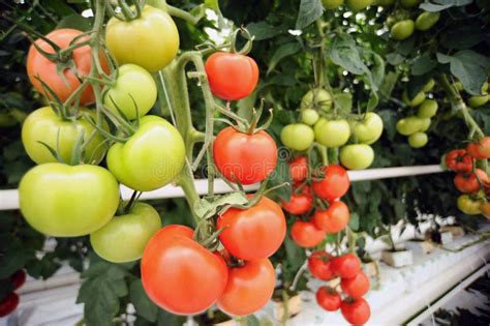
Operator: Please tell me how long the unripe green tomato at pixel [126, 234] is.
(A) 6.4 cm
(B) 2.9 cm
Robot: (A) 6.4 cm
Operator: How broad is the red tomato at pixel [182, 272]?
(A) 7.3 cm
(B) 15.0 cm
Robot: (A) 7.3 cm
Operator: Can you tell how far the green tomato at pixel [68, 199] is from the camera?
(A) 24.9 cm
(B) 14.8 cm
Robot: (A) 24.9 cm
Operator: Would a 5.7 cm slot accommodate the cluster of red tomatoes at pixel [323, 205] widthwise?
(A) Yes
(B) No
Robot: (B) No
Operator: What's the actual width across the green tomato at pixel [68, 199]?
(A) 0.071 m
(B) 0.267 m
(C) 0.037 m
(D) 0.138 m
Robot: (A) 0.071 m
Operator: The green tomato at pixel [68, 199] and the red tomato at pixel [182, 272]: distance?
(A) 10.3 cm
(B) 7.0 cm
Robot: (A) 10.3 cm
